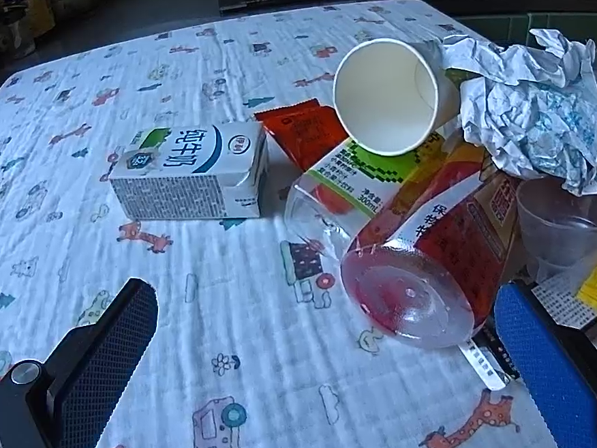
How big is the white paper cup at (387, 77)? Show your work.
Actual span ≈ 6.7 cm
Edges: (373, 39), (415, 149)
Apparent span = √((415 − 373)² + (149 − 39)²) = 118 px
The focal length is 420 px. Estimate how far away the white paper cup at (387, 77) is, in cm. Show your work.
Depth = focal length × actual span / apparent span = 420 × 6.7 / 118 = 23.8 cm
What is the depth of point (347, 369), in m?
0.195
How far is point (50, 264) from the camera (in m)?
0.255
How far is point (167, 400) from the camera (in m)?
0.180
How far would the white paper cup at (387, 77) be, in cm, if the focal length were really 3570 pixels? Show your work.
Depth = focal length × actual span / apparent span = 3570 × 6.7 / 118 = 202.7 cm
